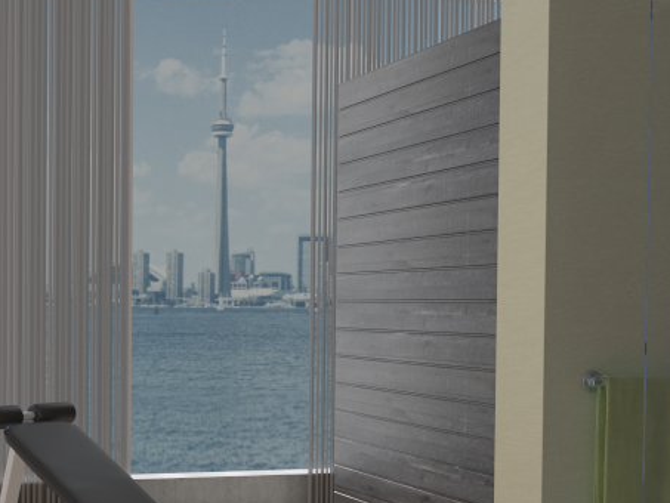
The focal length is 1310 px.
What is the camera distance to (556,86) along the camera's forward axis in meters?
2.86

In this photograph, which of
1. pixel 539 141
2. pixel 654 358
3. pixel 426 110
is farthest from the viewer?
pixel 426 110

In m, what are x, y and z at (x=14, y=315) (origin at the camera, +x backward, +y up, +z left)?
(-6.05, -0.30, 1.51)

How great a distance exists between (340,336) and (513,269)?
3.17 m

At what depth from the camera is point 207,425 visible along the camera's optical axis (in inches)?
1412

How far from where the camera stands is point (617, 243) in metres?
2.90

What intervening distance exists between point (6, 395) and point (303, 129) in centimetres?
3012

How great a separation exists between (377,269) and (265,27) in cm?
3110

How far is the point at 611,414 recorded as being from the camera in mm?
2807

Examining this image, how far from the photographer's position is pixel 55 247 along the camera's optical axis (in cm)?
609

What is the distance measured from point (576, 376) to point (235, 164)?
33479mm

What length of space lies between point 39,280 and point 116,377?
59 cm

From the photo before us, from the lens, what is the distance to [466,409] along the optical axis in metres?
4.95

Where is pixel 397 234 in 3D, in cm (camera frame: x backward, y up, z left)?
(-555, 7, -26)

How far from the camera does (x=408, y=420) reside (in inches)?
212

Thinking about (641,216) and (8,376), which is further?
(8,376)

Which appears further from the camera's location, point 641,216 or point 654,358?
point 641,216

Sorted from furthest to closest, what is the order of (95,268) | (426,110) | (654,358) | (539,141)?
(95,268)
(426,110)
(539,141)
(654,358)

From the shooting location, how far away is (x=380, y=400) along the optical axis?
565 centimetres

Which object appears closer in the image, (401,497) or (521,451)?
(521,451)

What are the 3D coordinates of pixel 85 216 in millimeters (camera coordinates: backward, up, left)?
(-6151, 166, 1182)

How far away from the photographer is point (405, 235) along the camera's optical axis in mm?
5472

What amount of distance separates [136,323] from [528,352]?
33909 mm
